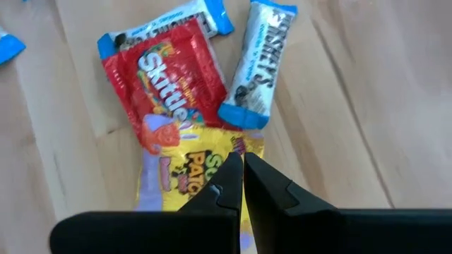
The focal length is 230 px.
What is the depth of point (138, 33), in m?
0.152
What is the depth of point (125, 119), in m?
0.165
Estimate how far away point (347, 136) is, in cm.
14.8
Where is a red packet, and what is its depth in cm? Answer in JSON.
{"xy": [165, 75], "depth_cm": 15.0}
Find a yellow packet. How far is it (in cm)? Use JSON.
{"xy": [191, 147], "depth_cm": 14.8}
